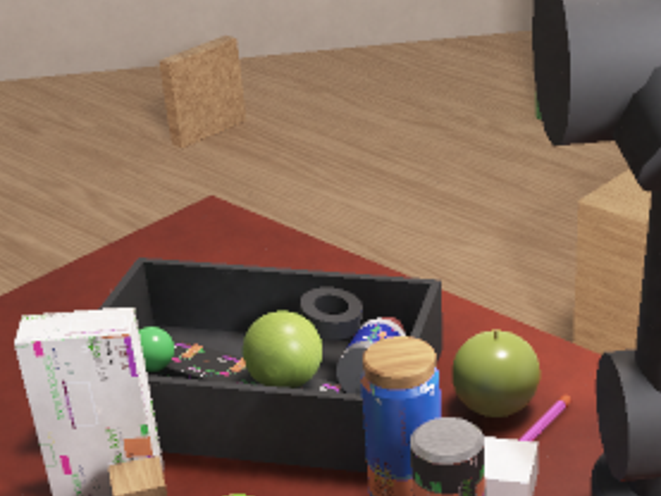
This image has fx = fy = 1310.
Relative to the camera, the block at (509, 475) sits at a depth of 102 centimetres.
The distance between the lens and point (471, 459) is 90 centimetres.
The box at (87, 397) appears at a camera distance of 105 centimetres.
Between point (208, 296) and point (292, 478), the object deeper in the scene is point (208, 296).
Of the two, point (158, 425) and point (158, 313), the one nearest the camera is point (158, 425).
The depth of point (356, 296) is 125 centimetres.
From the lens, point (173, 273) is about 129 centimetres away.
